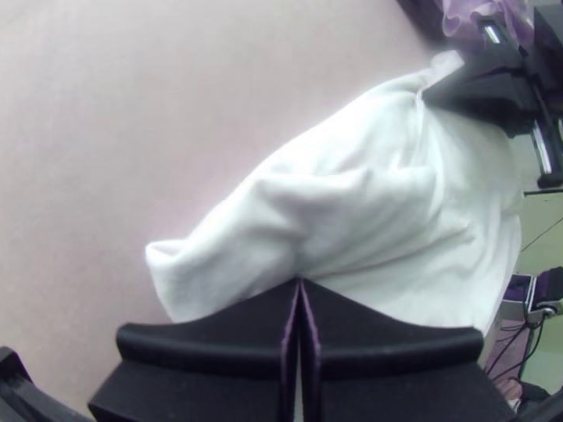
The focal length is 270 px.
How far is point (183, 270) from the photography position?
0.080 meters

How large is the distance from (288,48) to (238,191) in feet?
0.252

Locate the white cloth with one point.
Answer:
[380, 212]

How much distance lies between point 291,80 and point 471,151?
5.96 inches

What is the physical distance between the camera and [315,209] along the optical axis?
0.335ft

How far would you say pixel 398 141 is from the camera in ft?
0.463

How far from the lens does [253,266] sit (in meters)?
0.090

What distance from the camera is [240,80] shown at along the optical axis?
0.335ft

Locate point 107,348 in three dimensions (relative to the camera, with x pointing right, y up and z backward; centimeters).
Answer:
(-6.3, -4.8, -7.2)

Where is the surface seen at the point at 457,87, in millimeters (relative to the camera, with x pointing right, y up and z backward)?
(127, 93, -152)

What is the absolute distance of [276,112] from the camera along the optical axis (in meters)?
0.111

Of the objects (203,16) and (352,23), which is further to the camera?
(352,23)

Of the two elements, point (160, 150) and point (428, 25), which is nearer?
point (160, 150)

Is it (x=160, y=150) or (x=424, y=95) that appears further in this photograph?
(x=424, y=95)

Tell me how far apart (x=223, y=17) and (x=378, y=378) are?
137mm

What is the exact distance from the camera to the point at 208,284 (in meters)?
0.083

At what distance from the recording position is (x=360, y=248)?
11.5 centimetres

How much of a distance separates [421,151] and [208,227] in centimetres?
13.4
